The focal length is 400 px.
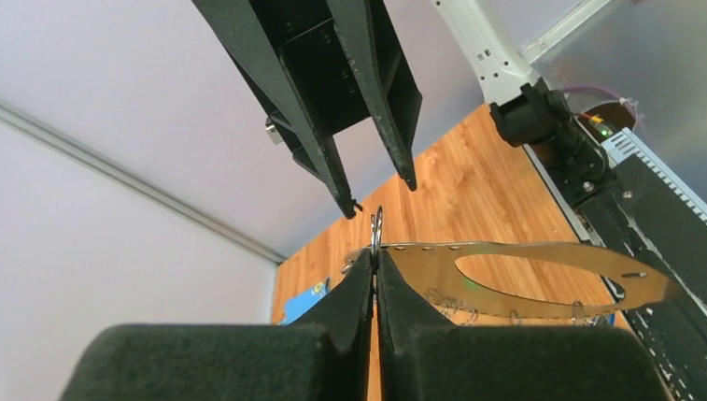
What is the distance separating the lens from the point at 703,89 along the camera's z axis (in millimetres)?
482

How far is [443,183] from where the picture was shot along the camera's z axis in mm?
778

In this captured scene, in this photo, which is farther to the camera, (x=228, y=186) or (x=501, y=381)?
(x=228, y=186)

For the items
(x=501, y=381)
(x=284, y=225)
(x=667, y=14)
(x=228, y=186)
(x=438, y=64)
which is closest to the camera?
(x=501, y=381)

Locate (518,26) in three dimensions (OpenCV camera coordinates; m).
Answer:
(0.325, -0.341, 0.773)

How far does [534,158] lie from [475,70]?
208 mm

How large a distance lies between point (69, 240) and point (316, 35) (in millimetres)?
840

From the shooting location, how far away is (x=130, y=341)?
3.5 cm

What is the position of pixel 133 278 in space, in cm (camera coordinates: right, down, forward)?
(-45.5, 16.1, 85.5)

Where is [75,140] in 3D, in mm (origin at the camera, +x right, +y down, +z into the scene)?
(-611, -131, 919)

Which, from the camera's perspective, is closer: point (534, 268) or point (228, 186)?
point (534, 268)

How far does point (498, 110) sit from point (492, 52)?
73 millimetres

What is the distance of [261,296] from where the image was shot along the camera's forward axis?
1062 mm

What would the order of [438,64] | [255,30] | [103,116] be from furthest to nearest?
[103,116], [438,64], [255,30]

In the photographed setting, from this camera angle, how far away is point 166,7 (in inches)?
29.37

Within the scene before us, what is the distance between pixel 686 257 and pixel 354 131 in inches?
25.60

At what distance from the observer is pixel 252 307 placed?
1.024 m

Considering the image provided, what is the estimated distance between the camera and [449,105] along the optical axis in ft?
2.869

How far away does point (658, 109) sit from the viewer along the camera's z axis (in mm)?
514

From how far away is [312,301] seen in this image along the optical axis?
885 millimetres

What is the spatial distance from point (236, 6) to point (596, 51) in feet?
2.282

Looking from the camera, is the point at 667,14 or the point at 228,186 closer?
the point at 667,14

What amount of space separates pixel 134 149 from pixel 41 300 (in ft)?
1.193
